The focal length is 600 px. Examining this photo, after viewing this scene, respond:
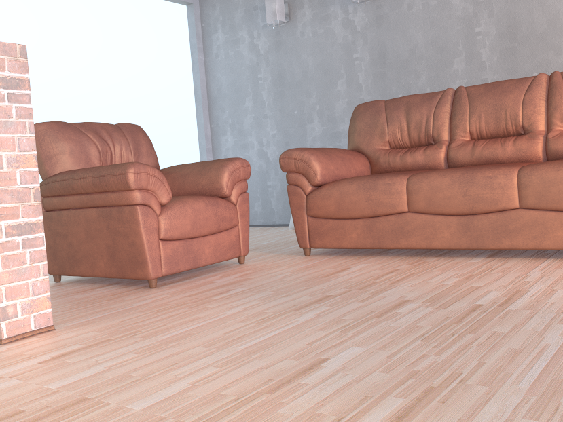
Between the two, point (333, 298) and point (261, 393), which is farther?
point (333, 298)

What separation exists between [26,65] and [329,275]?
1.61 meters

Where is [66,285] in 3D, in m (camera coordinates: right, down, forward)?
(-1.17, 0.41, 3.25)

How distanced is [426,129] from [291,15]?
2.31 meters

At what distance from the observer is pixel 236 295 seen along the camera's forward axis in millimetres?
2605

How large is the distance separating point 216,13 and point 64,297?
4.00 meters

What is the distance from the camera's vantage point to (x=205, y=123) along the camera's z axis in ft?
20.4

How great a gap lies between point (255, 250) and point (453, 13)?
2.43 m

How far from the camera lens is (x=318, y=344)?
5.81ft

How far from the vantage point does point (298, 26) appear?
18.1 feet

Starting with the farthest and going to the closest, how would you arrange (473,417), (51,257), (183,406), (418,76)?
(418,76), (51,257), (183,406), (473,417)

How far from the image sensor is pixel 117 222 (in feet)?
9.64

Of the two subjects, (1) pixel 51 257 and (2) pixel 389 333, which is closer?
(2) pixel 389 333

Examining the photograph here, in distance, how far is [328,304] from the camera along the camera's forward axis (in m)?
2.29

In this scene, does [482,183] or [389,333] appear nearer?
[389,333]

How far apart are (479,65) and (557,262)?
230 cm

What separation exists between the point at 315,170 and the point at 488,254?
1046 millimetres

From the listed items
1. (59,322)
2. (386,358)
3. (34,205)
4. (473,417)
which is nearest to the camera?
(473,417)

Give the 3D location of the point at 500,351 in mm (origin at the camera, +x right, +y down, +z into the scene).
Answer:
(566, 363, 1589)

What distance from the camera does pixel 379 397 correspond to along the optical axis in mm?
1334

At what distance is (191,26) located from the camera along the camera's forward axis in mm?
6153

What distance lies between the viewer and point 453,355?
1579 mm

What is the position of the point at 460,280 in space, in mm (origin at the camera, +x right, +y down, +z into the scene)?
(745, 289, 2537)
